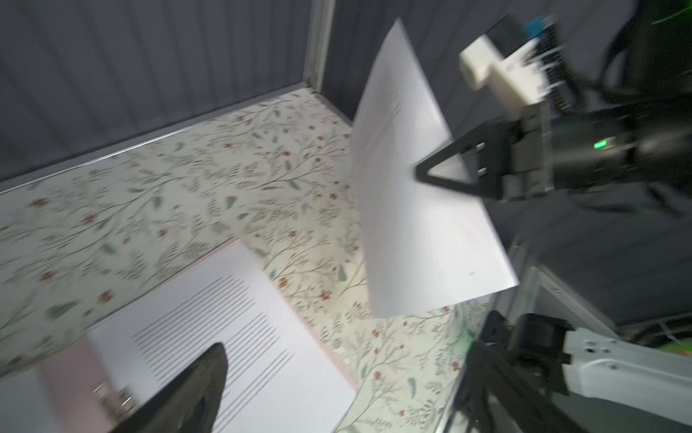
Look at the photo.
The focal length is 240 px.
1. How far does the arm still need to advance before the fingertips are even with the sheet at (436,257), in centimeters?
13.7 centimeters.
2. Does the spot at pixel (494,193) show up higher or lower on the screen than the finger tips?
Higher.
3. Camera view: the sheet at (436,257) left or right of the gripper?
Right.
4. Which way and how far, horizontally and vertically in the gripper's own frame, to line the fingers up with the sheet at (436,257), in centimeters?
9.2 centimeters to the right, 5.5 centimeters down.
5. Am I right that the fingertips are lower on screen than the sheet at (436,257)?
Yes.
